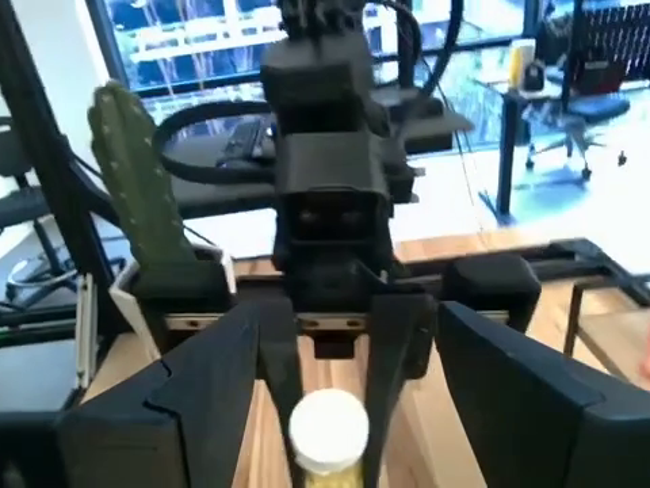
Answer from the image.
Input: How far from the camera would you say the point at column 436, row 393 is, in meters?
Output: Approximately 0.492 meters.
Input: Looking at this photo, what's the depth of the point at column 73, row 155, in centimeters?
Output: 55.3 centimeters or so.
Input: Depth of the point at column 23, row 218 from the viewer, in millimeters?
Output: It's about 2191 millimeters away.
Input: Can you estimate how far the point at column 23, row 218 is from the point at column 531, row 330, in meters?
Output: It comes to 2.453 meters.
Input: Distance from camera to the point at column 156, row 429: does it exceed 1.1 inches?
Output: yes
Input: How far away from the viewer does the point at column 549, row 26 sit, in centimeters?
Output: Around 231.6 centimeters.
